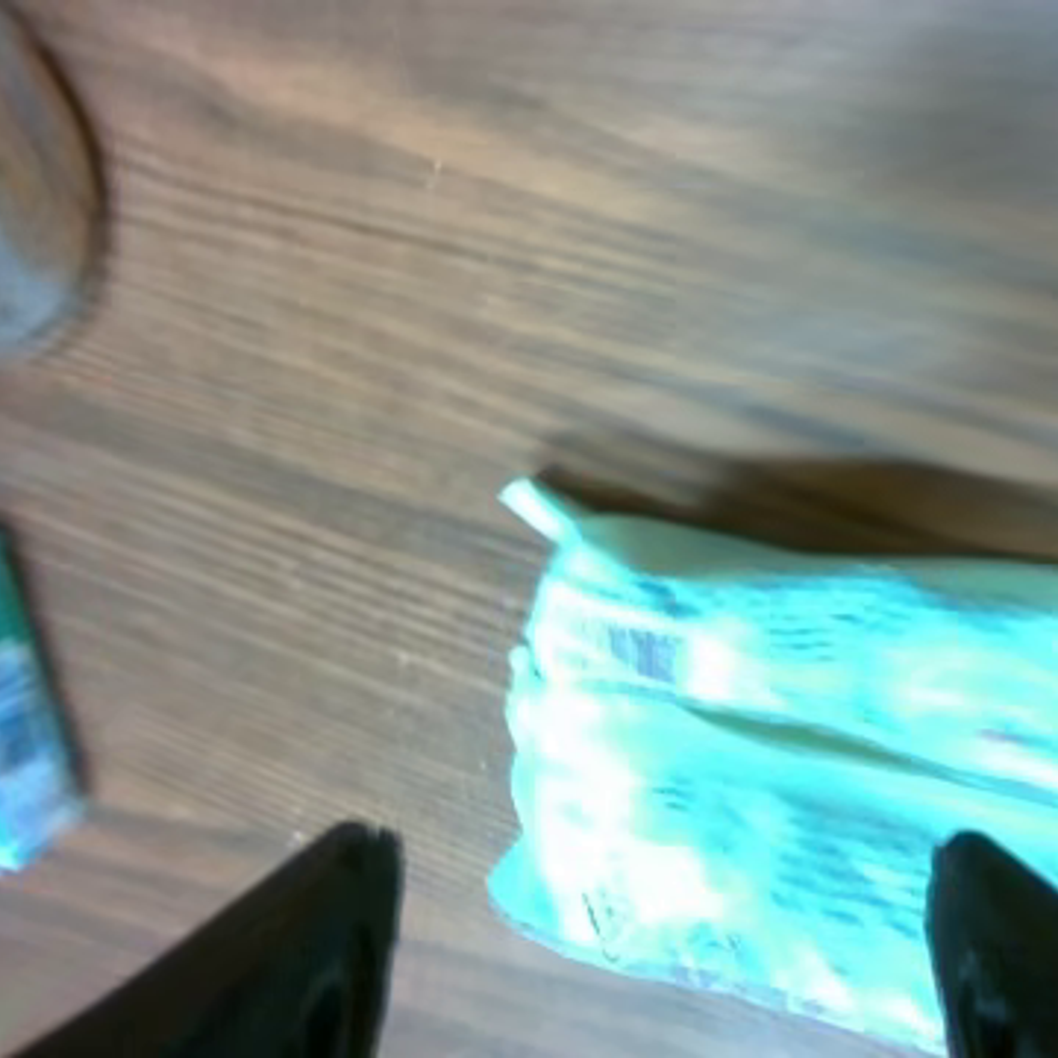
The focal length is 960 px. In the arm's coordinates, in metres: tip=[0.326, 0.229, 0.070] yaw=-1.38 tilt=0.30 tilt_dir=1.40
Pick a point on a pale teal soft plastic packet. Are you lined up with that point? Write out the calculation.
Pale teal soft plastic packet: pixel (789, 709)
Spot straight below the gripper: (762, 659)
Gap right in the image ~ 0.004 m
Gap up in the image ~ -0.008 m
Image right, in the arm's axes = (cos(yaw), sin(yaw)) = (cos(-1.38), sin(-1.38)) = (0.190, -0.982)
Image up, in the arm's axes = (-sin(yaw), cos(yaw)) = (0.982, 0.190)
Move = gap right * image right + gap up * image up = 0.004 * (0.190, -0.982) + (-0.008) * (0.982, 0.190) = (-0.007, -0.005) m
Goal = tip + move = (0.326, 0.229) + (-0.007, -0.005) = (0.319, 0.224) m
Length of the move = sqrt((-0.007)**2 + (-0.005)**2) = 0.009 m
Lined up (within 0.02 m)? 0.009 < 0.02, so yes
